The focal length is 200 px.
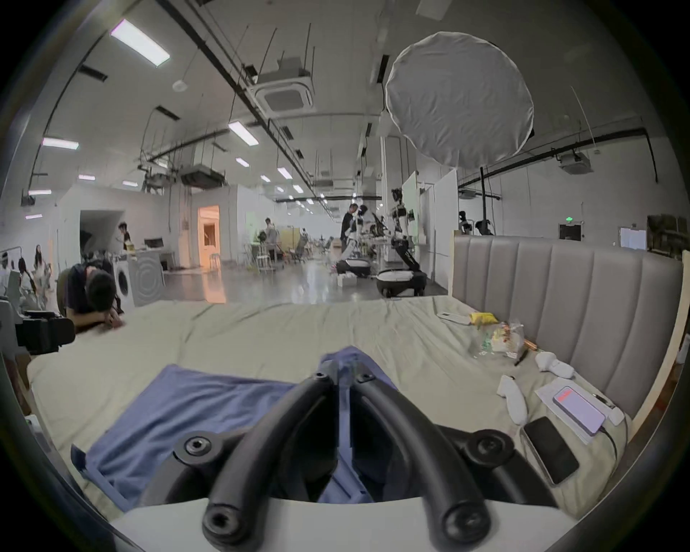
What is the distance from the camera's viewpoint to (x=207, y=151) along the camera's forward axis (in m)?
5.213

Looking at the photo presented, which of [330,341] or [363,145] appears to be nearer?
[330,341]

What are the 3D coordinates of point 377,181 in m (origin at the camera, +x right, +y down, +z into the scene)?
(1.218, -3.532, 7.046)

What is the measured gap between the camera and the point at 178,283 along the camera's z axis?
4098 millimetres

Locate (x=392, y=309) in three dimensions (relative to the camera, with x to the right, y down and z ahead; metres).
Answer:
(0.224, 0.160, 0.938)

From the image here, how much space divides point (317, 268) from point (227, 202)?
14.117ft

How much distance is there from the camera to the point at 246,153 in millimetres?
6061

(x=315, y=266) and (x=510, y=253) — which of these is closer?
(x=510, y=253)

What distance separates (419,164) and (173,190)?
8.825 m

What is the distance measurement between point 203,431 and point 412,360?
0.532 meters

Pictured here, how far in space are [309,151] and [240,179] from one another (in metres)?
2.877

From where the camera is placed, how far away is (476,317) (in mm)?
683

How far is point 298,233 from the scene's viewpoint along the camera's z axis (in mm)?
6932

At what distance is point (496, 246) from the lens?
67.7 cm

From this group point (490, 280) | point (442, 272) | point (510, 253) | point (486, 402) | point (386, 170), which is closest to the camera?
point (486, 402)

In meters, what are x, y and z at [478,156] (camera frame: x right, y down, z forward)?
(0.763, -0.683, 0.869)

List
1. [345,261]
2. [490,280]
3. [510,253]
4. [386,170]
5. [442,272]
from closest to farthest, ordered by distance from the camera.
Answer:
[510,253]
[490,280]
[442,272]
[345,261]
[386,170]

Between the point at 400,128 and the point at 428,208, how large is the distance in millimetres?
2832

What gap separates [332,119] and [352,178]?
2.465 m

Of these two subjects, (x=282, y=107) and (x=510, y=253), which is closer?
(x=510, y=253)

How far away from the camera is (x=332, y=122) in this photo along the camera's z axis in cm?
545.5

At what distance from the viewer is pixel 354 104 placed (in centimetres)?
451.5

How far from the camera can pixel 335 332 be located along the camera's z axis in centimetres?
72.2
